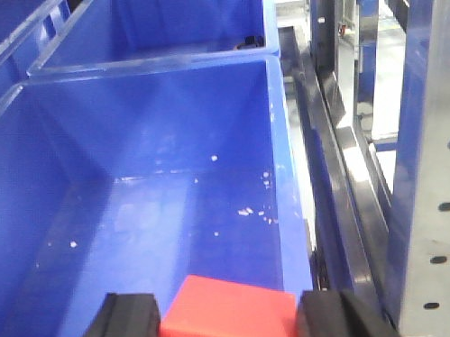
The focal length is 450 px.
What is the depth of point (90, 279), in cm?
53.8
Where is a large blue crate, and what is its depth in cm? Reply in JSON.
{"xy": [110, 33], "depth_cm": 88.3}
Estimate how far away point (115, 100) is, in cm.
59.4
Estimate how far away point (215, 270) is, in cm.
52.6
